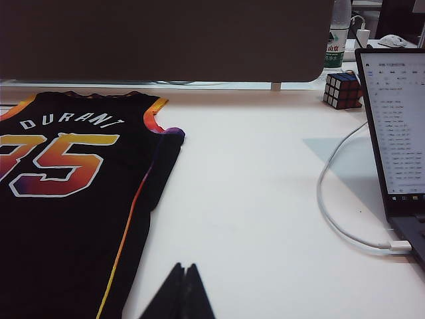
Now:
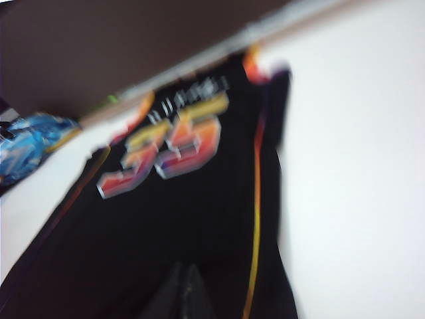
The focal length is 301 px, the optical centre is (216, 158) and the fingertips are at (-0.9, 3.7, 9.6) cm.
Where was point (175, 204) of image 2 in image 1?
[22, 229]
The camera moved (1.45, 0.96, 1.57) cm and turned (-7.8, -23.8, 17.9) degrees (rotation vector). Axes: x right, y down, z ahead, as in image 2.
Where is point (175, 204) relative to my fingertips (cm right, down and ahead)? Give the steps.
In image 1: (22, 229)
Lens distortion: small
Corrected for the turn = (22, 229) rotated by (7.8, 23.8, -17.9) degrees = (189, 209)
Shift in x = 189 - 175 = 14 px
Pixels from centre = 189 - 216 = -27 px
Depth = (focal length · move right - pixels from centre · move ahead) / shift = (301 · 1.45 - (-27) · 1.57) / 14 = (436.45 - (-42.39)) / 14 = 478.84 / 14 = 34.2 cm
Right of the camera = (x - centre x) · depth / focal length = (175 - 216) · 34.2 / 301 = -4.7 cm
Down from the camera = (y - centre y) · depth / focal length = (204 - 158) · 34.2 / 301 = 5.2 cm
Offset = (right, down, depth) - fingertips = (-4.7, 5.2, 34.2) - (-0.9, 3.7, 9.6) = (-3.8, 1.5, 24.6) cm
Would closing now pinch that exact spot? no
